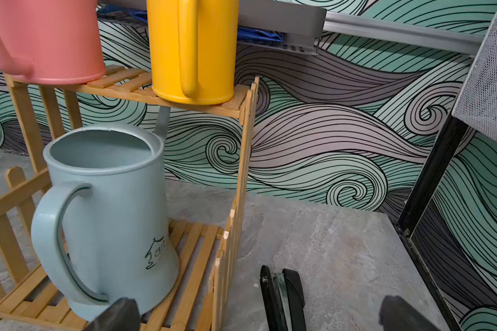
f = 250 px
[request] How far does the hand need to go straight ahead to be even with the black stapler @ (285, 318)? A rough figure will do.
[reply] 0.17 metres
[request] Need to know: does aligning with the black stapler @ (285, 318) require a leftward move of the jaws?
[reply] no
